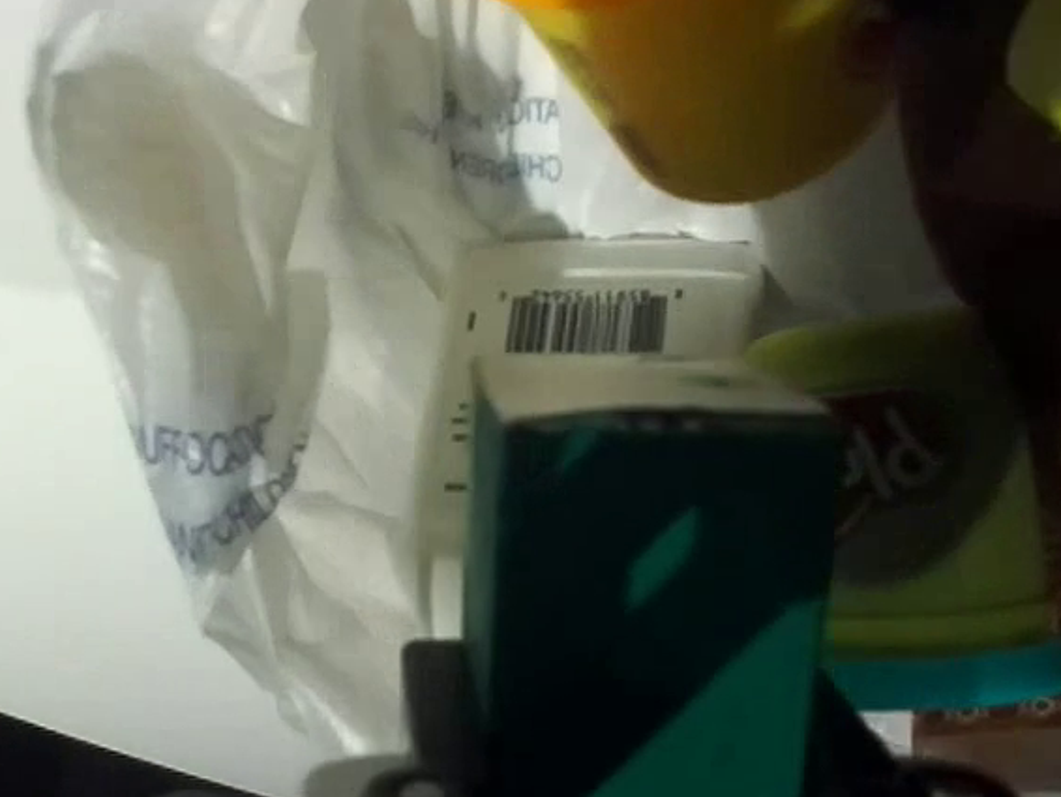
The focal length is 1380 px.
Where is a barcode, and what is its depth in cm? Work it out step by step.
Position in the image: (567, 321)
Edge pixels: (508, 321), (668, 321)
Span in the image = 668 - 508 = 160 px
True span ≈ 2.6 cm
Depth = focal length * true span / span in the image = 1380 * 2.6 / 160 = 22.4 cm
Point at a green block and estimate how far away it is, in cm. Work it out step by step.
Position in the image: (649, 462)
Edge pixels: (477, 685), (809, 704)
Span in the image = sqrt((809 - 477)^2 + (704 - 685)^2) = 333 px
True span ≈ 3.4 cm
Depth = focal length * true span / span in the image = 1380 * 3.4 / 333 = 14.1 cm
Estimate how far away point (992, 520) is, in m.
0.189
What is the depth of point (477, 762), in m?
0.143
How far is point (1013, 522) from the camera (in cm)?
19.0
